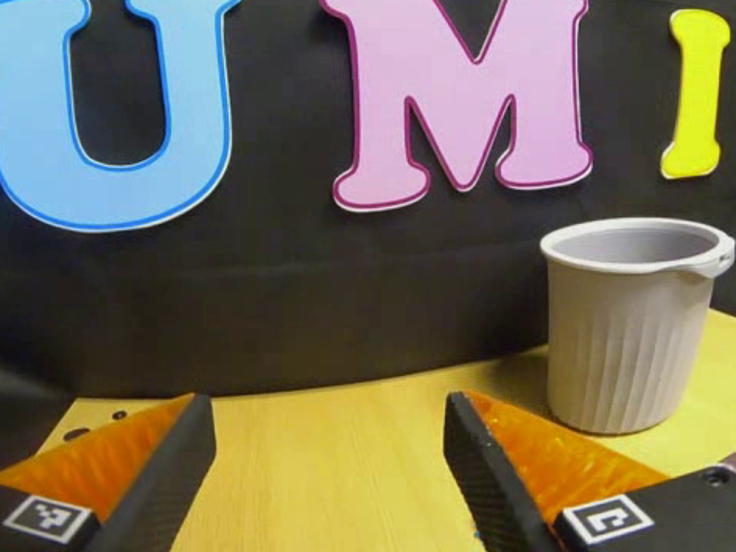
Which is nearer to the camera, would you say: the point at [344, 305] or the point at [139, 498]? Return JSON. -> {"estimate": "point at [139, 498]"}
hey which is further back, the point at [512, 423] or the point at [112, 397]
Return JSON. -> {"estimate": "point at [112, 397]"}
Checking: how far is the point at [301, 311] from my camera right now? (Unit: cm) Round it. Return JSON. -> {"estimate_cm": 47}
If I'm looking through this camera, how far away is the point at [500, 481]? (Unit: cm) Round it. Return JSON. -> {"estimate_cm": 10}
Report the point-to-point distance between the point at [512, 423] and the point at [139, 498]. (Unit: cm) Round it. Return JSON. -> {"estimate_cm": 9}
